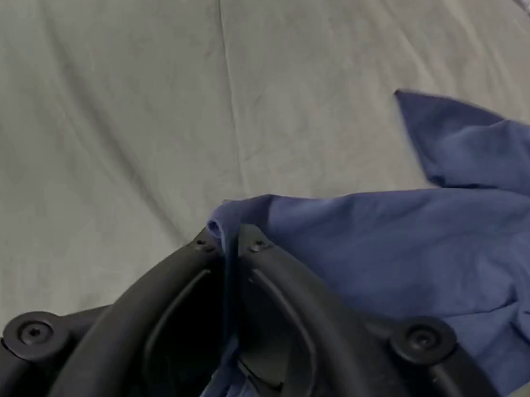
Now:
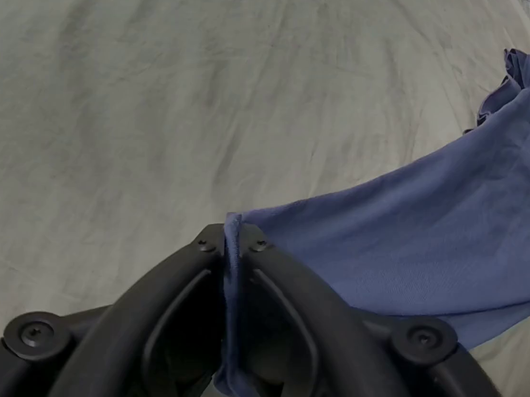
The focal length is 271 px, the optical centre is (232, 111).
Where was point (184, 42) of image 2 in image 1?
out of view
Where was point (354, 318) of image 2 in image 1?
on the gripper
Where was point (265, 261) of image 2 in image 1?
on the gripper
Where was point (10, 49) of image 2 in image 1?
out of view
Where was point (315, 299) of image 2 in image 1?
on the gripper
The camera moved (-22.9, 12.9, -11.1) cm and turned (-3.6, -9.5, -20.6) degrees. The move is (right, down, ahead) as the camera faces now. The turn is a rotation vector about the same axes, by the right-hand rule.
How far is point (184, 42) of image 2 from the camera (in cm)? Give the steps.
Same point in image 1: out of view, so can't triangulate
Estimated depth ≈ 18.4 cm
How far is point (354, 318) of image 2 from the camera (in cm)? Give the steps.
Same point in image 1: it moves with the camera, so can't triangulate
Estimated depth ≈ 5.0 cm
